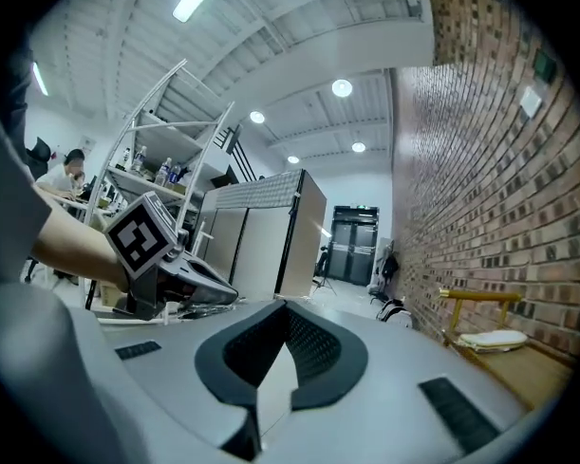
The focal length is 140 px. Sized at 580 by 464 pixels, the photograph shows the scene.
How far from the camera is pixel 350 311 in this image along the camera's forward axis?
7.053ft

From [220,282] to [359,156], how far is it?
278.23 inches

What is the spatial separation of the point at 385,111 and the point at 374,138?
3.877 ft

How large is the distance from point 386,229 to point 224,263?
517.8cm

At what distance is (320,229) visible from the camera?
2.148 m

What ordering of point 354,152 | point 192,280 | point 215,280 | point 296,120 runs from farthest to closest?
point 354,152 → point 296,120 → point 215,280 → point 192,280

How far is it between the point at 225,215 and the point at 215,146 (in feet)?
7.402

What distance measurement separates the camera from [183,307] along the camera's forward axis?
155mm

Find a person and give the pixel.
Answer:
(65, 175)

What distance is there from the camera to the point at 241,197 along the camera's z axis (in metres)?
2.219

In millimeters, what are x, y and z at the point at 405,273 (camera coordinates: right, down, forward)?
(1977, 717, 2018)

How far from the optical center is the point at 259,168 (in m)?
5.435

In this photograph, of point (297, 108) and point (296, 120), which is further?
point (296, 120)

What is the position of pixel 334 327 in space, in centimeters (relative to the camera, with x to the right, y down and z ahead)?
(2.4, 5.2, 6.7)

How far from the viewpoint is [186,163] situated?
3.717ft

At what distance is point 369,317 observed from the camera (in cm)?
194.8

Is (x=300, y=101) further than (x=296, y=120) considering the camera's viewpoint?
No

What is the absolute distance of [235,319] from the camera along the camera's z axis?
7.4 centimetres
